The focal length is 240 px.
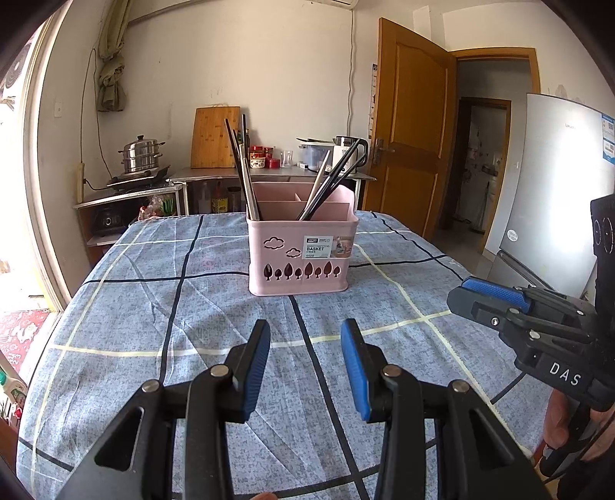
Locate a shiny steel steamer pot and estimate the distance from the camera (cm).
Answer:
(141, 154), 99.4 cm

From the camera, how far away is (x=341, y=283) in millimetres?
346

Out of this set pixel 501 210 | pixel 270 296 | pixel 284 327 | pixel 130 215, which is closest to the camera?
pixel 284 327

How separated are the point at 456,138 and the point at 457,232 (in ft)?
4.477

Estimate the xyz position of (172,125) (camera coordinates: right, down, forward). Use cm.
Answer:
(-89.3, -94.0, 121.3)

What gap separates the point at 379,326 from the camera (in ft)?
0.917

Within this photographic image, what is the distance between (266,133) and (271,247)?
4.773 feet

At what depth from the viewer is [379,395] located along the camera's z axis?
67mm

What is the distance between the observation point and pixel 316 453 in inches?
5.67

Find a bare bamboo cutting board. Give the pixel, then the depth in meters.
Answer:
(214, 137), 1.304 meters

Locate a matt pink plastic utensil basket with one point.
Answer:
[299,257]

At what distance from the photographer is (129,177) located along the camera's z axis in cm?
96.2

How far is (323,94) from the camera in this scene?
1380mm

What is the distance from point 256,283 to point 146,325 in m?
0.161

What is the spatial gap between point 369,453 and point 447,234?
329.1 cm

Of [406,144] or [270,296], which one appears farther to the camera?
[406,144]

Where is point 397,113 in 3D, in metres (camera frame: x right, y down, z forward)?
(0.617, -0.994, 1.239)

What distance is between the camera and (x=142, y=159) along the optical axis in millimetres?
1006

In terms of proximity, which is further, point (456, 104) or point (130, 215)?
point (456, 104)

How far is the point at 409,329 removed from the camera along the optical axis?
27.4 centimetres
